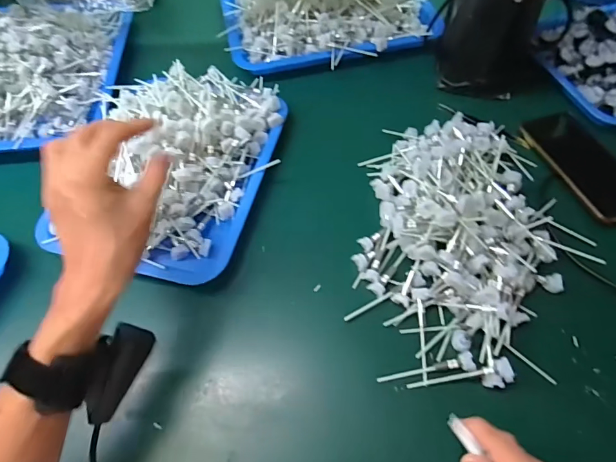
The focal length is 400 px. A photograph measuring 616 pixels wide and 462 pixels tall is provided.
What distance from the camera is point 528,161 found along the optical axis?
50.1cm

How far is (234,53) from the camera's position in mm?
577

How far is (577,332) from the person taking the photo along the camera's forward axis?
393mm

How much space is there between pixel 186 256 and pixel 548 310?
0.379m

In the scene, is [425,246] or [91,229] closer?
[91,229]

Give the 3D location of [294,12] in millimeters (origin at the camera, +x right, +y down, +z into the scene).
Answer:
(-21, -332, 574)

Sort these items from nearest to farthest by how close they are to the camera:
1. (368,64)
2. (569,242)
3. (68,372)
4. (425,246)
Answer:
1. (68,372)
2. (425,246)
3. (569,242)
4. (368,64)

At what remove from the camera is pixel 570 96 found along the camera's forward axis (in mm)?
515

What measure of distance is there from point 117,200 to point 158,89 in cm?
22.6

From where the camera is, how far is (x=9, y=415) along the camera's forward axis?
0.261 meters

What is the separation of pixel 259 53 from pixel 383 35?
18.8 cm

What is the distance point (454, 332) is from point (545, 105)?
1.165ft

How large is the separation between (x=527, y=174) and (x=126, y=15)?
26.11 inches

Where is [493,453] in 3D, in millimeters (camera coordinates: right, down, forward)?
(119, 142, 269)

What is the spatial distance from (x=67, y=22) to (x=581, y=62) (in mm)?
765

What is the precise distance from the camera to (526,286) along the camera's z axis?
40.3 centimetres

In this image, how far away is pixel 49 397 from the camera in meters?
0.265

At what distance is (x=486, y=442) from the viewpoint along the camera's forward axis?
27.5cm

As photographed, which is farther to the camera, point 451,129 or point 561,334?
point 451,129

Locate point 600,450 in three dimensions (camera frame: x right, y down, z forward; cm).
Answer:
(25.4, 18.9, 36.2)

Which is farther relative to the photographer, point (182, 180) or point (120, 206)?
point (182, 180)

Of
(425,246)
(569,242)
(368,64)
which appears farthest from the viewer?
(368,64)

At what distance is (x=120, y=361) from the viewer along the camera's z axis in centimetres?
31.4
